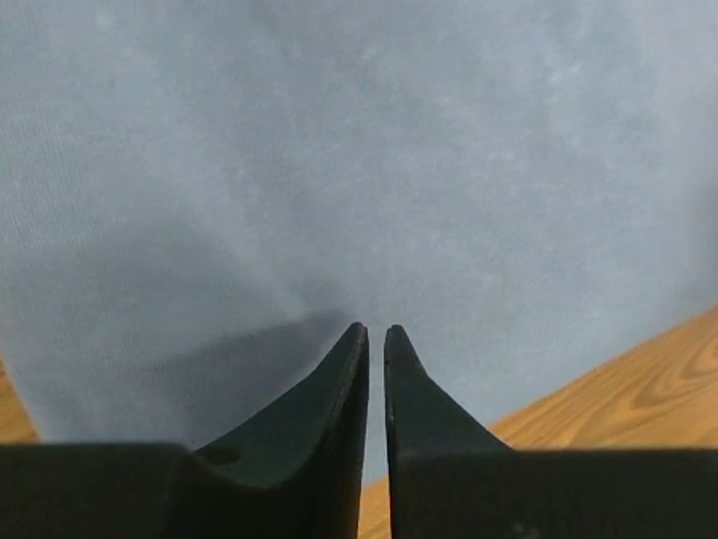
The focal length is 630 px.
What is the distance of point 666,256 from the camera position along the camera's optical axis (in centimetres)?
22.6

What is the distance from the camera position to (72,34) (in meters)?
0.12

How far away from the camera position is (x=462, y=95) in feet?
0.55

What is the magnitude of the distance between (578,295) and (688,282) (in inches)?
2.40

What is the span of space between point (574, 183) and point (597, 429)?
10.3cm

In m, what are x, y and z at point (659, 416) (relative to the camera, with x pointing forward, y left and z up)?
(0.257, -0.127, -0.062)

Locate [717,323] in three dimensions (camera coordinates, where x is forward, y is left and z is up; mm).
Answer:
(258, -154, -23)

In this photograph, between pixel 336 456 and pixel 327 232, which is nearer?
pixel 336 456

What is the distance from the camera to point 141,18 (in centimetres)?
12.7

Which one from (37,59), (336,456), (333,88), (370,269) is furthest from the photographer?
(370,269)

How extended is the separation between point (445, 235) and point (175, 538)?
15.0 centimetres

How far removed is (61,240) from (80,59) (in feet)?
0.12

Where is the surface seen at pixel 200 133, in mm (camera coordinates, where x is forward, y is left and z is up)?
(139, 34, 30)

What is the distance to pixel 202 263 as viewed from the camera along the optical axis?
0.15 meters

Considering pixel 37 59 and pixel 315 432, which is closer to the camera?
pixel 315 432

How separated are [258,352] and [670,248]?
0.16 metres

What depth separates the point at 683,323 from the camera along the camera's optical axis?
0.25m

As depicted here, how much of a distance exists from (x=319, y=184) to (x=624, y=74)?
107 millimetres

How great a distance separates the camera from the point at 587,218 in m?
0.20

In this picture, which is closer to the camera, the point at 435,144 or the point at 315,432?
the point at 315,432

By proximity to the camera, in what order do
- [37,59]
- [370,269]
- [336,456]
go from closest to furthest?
[336,456] → [37,59] → [370,269]

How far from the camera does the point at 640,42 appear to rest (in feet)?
0.62

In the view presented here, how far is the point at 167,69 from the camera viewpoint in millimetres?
132
